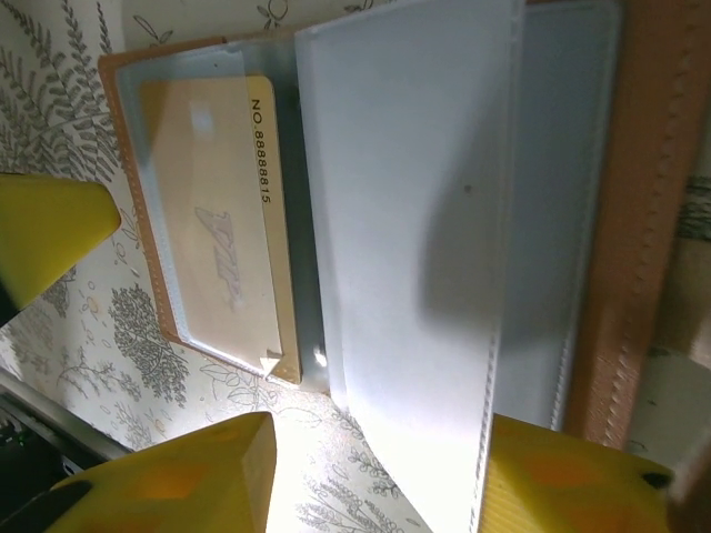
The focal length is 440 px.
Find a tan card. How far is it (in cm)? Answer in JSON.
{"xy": [213, 217], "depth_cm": 12.4}
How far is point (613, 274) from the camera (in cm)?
8.1
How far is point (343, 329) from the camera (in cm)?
10.4
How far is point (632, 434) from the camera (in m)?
0.091
